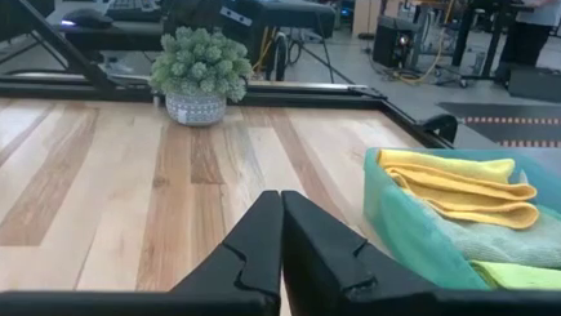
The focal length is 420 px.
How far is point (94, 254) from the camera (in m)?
0.35
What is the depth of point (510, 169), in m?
0.42
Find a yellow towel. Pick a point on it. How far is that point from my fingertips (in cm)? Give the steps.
Where the fingertips would meet: at (278, 205), depth ≈ 10.9 cm
Yellow towel: at (464, 188), depth ≈ 40.1 cm
Ahead = object depth - fingertip depth = 40.1 - 10.9 = 29.2 cm
Right of the fingertips ≈ 20.8 cm
Down from the fingertips ≈ 3.4 cm
Distance = √(ahead² + right² + down²) = √(29.2² + 20.8² + 3.4²) = 36.0 cm
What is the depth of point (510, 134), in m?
3.25
